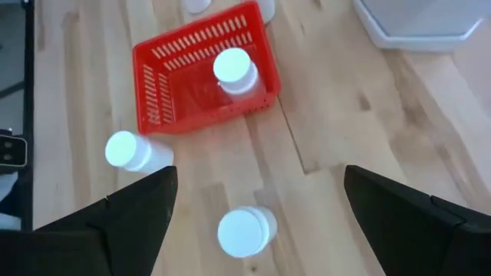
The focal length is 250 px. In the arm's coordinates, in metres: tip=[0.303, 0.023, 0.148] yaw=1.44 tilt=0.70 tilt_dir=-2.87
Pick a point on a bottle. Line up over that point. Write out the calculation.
Bottle: pixel (245, 231)
Going straight down, the gripper lands at: (303, 196)
Error right in the image ≈ -0.040 m
Error up in the image ≈ -0.029 m
Image right, in the arm's axes = (cos(yaw), sin(yaw)) = (cos(1.44), sin(1.44)) = (0.130, 0.991)
Image up, in the arm's axes = (-sin(yaw), cos(yaw)) = (-0.991, 0.130)
Move = error right × image right + error up × image up = -0.040 × (0.130, 0.991) + (-0.029) × (-0.991, 0.130) = (0.024, -0.043) m
Target = tip + move = (0.303, 0.023) + (0.024, -0.043) = (0.327, -0.020) m
Distance to move = √(0.024² + (-0.043)²) = 0.049 m
Lined up before the move (within 0.02 m)? 0.049 ≥ 0.02, so no
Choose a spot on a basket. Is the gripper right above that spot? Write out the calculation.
Basket: pixel (204, 69)
Going straight down, the gripper lands at: (303, 196)
Error right in the image ≈ -0.115 m
Error up in the image ≈ 0.160 m
Image right, in the arm's axes = (cos(yaw), sin(yaw)) = (cos(1.44), sin(1.44)) = (0.130, 0.991)
Image up, in the arm's axes = (-sin(yaw), cos(yaw)) = (-0.991, 0.130)
Move = error right × image right + error up × image up = -0.115 × (0.130, 0.991) + 0.160 × (-0.991, 0.130) = (-0.174, -0.093) m
Target = tip + move = (0.303, 0.023) + (-0.174, -0.093) = (0.129, -0.070) m
Distance to move = √((-0.174)² + (-0.093)²) = 0.197 m
Lined up (within 0.02 m)? 0.197 ≥ 0.02, so no
